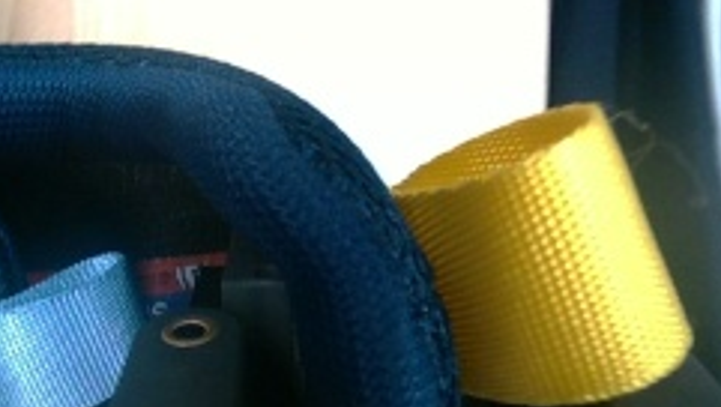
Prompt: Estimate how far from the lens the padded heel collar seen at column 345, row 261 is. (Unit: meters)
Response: 0.070

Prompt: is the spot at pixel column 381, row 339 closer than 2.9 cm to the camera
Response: no

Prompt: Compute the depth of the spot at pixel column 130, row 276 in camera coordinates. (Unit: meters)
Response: 0.095

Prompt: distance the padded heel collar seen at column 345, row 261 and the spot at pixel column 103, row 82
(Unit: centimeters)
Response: 3.8

